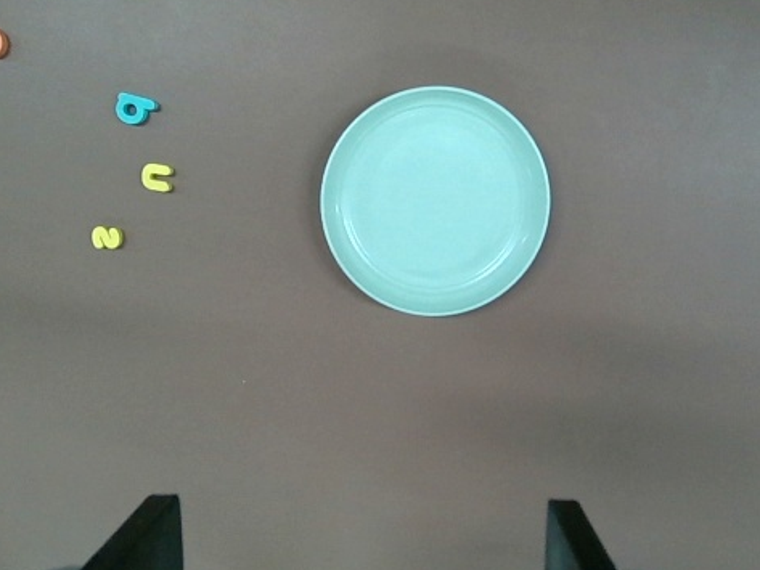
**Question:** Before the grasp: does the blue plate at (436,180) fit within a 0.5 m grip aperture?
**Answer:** yes

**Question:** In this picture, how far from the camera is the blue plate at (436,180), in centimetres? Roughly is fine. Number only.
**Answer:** 55

